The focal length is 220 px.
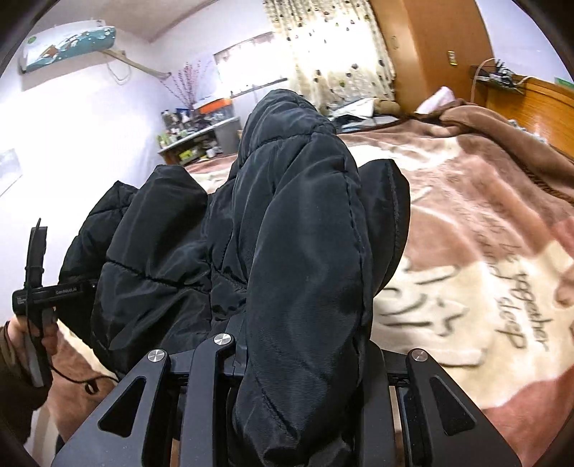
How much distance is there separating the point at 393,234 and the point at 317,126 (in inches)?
3.11

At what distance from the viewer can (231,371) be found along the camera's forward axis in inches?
2.54

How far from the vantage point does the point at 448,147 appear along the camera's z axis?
564 millimetres

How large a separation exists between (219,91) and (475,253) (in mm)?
2224

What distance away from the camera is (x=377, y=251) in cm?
8.8

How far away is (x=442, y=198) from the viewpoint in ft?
1.307

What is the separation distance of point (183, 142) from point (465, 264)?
221.1 centimetres

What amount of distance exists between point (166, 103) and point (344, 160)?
2.567 m

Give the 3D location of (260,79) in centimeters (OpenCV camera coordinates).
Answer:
(-23.8, -148.7, 161.7)

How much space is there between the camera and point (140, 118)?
4.913ft

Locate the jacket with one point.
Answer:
(309, 223)

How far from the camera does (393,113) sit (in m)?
1.305

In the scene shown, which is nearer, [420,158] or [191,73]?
[420,158]

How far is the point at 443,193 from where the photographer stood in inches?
16.19

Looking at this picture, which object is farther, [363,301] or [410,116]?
[410,116]

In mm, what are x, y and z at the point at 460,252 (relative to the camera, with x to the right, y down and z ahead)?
(278, 15, 277)

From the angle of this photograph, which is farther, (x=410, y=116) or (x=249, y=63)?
(x=249, y=63)

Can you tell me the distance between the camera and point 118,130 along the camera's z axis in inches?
50.94
